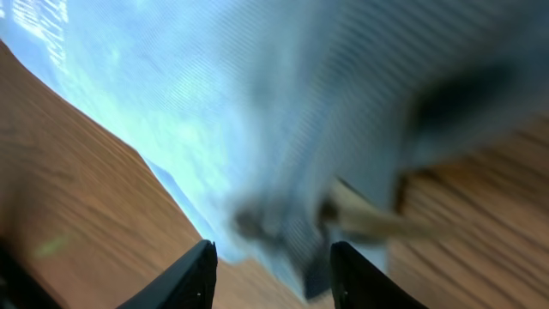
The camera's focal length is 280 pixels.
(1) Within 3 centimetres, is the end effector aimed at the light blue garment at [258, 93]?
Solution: No
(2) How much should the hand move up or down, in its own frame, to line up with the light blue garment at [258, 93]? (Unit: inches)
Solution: Up: 1.7 inches
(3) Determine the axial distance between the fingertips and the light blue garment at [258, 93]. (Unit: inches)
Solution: Roughly 2.3 inches
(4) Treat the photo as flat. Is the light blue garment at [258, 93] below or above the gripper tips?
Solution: Above
